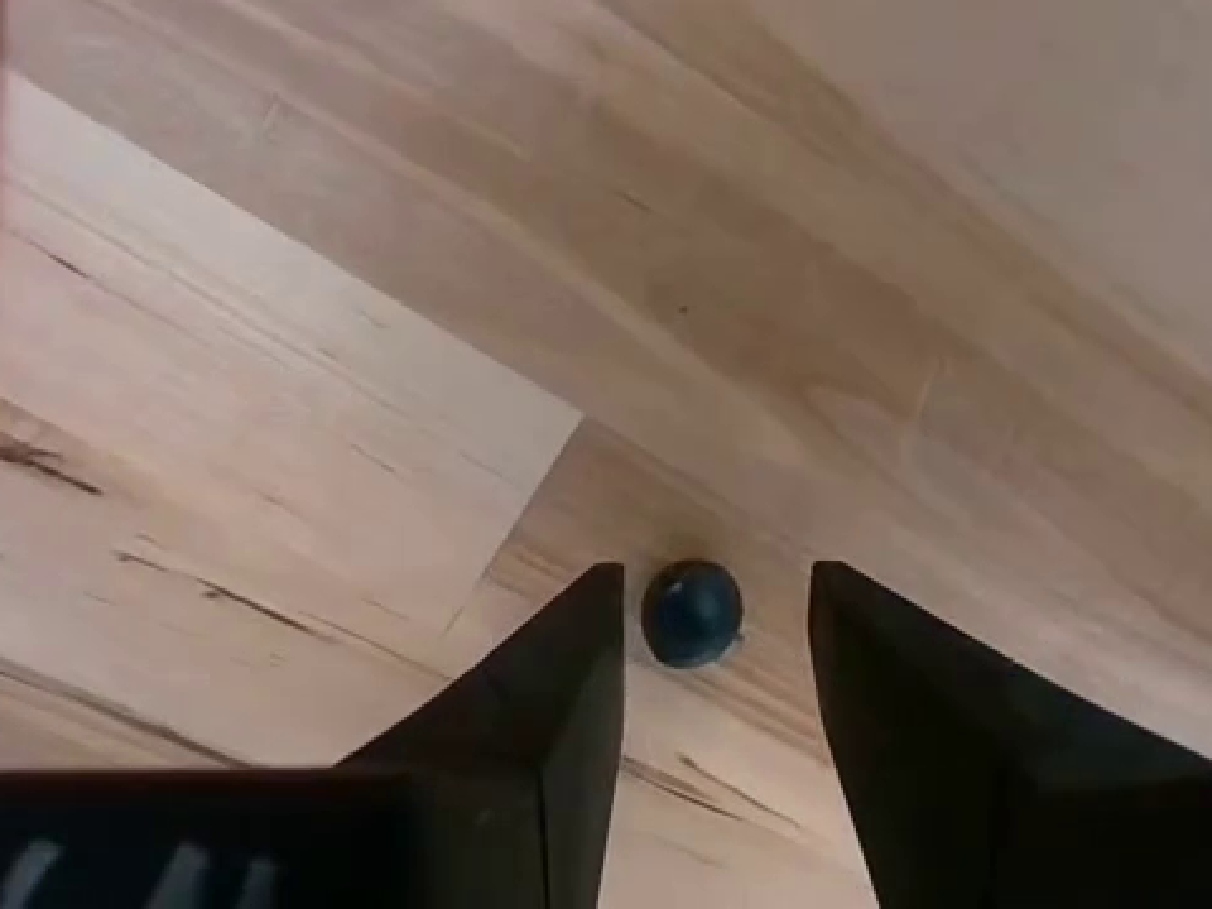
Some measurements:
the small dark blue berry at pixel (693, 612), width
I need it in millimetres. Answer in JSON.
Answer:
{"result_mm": 15}
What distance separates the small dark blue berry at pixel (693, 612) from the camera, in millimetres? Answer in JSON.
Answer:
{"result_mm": 118}
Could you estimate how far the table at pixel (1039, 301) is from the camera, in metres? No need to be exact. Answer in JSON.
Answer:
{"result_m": 0.11}
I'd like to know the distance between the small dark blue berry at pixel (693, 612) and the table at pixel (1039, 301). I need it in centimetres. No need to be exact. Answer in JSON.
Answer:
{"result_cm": 6}
